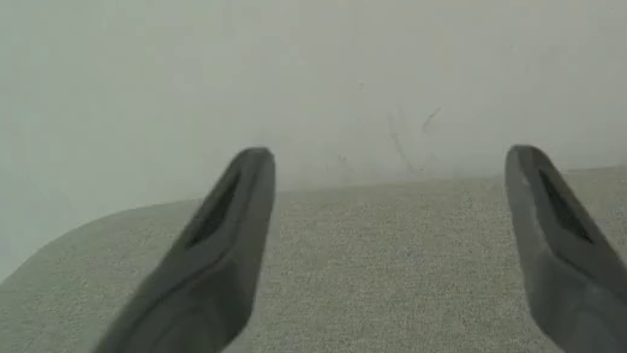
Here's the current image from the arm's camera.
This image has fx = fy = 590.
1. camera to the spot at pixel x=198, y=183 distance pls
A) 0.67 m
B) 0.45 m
A
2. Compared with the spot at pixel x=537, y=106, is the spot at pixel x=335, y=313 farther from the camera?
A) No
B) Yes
A
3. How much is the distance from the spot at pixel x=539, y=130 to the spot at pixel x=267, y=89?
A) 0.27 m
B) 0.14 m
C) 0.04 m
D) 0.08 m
A
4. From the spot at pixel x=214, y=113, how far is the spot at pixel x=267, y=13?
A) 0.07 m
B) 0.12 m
B
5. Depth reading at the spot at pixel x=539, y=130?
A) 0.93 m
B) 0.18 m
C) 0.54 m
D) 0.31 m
C
